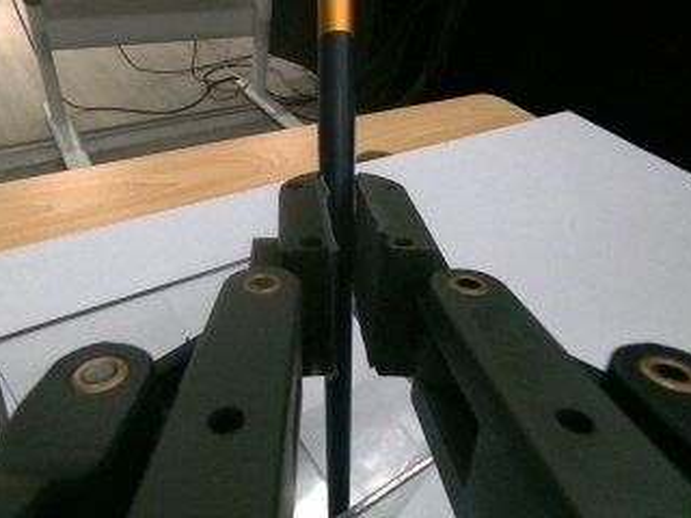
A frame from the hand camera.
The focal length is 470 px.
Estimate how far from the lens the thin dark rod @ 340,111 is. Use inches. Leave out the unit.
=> 4.1
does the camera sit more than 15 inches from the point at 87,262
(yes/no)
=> No.
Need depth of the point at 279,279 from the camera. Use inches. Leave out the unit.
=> 3.1
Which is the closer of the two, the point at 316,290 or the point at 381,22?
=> point at 316,290
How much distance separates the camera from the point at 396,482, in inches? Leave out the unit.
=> 3.9
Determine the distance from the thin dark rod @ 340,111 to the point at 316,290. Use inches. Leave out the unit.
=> 1.7
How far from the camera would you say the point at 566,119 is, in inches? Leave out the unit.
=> 19.6
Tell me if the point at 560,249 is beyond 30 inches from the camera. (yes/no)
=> No.
